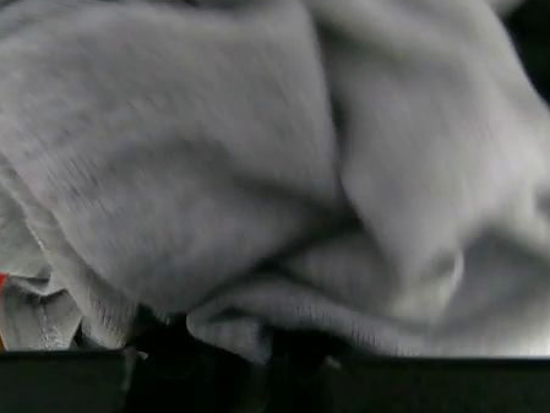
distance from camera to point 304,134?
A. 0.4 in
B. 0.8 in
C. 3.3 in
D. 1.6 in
C. 3.3 in
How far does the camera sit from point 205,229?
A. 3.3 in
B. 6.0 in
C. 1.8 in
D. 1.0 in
A. 3.3 in
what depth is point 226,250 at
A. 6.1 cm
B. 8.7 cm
B. 8.7 cm
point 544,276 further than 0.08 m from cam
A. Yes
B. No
A. Yes
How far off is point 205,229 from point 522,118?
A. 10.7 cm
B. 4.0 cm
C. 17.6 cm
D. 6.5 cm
D. 6.5 cm
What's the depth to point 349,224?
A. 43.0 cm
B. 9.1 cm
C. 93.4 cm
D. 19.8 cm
B. 9.1 cm
